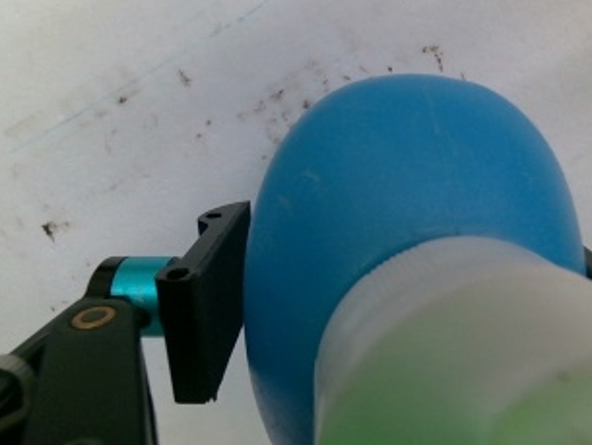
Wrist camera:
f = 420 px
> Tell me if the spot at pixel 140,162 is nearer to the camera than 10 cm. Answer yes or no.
No
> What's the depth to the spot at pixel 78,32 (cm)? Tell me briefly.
Estimated at 20.7 cm.
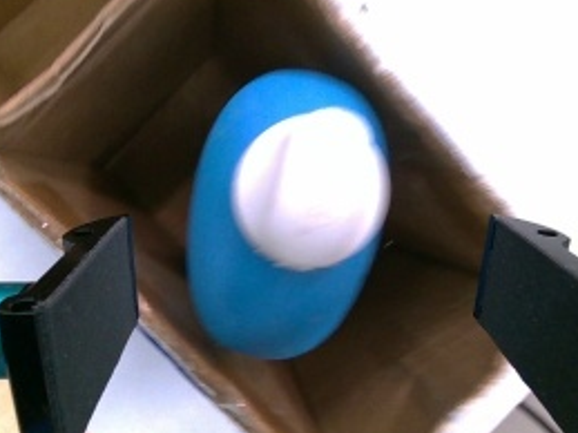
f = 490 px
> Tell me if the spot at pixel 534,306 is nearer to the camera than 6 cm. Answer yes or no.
No
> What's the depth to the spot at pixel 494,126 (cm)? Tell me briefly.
Estimated at 31.5 cm.
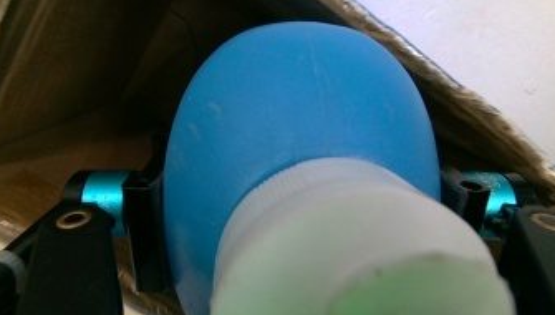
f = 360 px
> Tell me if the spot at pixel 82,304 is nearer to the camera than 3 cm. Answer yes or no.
No
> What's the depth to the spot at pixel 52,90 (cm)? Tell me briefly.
Estimated at 12.6 cm.
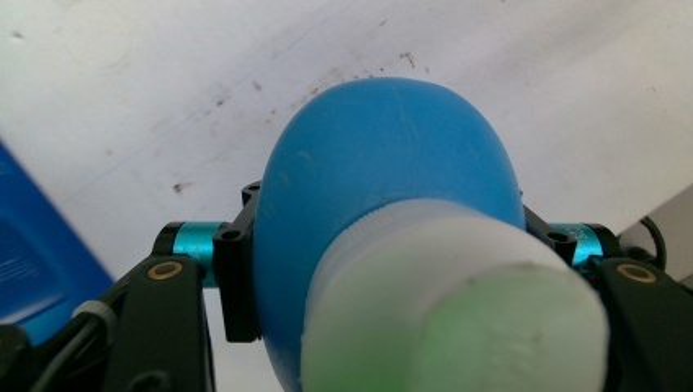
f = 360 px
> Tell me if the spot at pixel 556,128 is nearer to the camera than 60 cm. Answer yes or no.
Yes
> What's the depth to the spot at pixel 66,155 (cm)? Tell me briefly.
Estimated at 27.1 cm.
